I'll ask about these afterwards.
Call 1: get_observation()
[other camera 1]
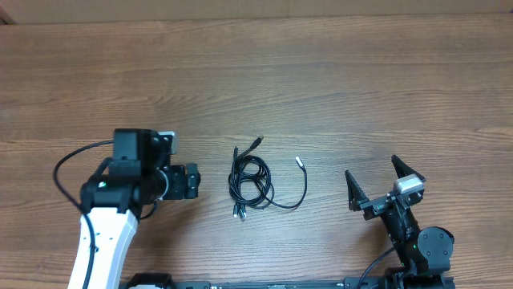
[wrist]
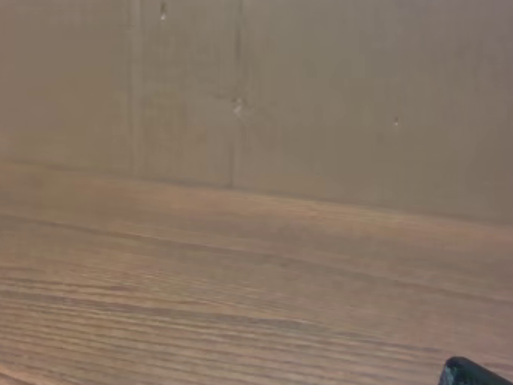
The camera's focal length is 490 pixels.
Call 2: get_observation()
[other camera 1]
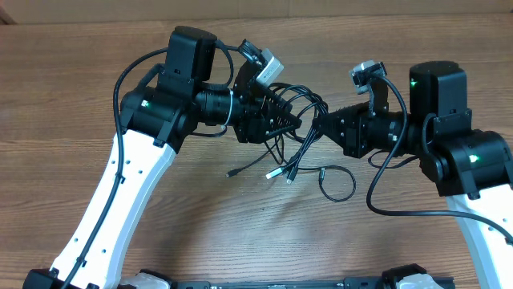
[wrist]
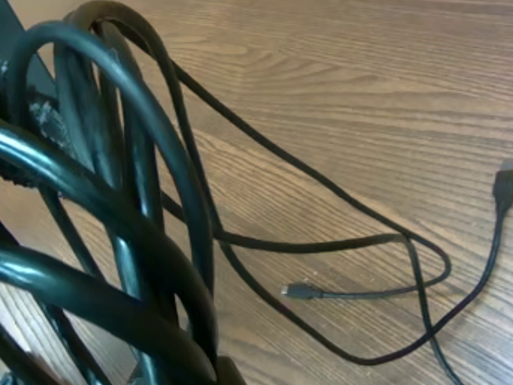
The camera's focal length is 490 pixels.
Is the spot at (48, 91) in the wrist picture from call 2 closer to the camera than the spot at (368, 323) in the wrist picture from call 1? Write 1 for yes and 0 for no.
1
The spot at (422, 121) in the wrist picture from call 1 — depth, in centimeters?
58.3
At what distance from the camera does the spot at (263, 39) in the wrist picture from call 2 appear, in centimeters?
61.6
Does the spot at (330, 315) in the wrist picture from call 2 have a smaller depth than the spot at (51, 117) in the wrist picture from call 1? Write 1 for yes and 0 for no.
1
